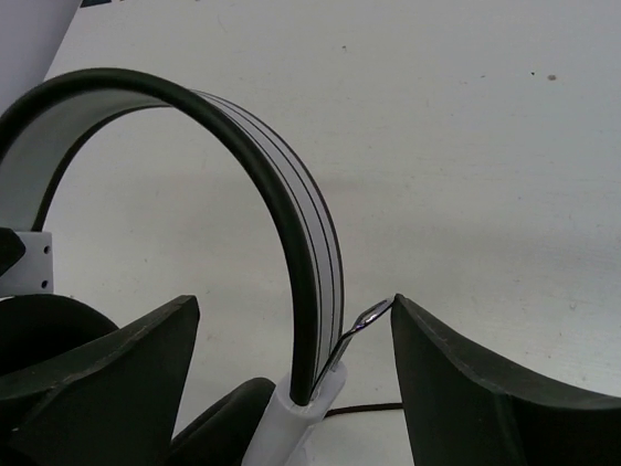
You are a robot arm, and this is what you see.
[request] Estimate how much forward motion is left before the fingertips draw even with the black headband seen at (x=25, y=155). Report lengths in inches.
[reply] 2.2 in.
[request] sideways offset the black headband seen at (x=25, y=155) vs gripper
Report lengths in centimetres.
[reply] Left 10.6 cm.
